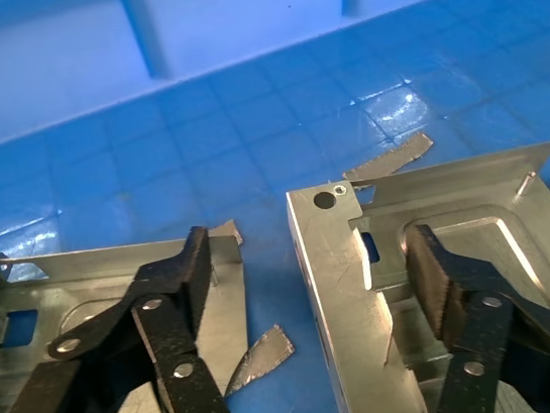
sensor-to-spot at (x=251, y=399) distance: 19.7 centimeters
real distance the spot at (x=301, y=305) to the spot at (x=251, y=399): 5.1 centimeters
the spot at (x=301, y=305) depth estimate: 22.2 centimeters
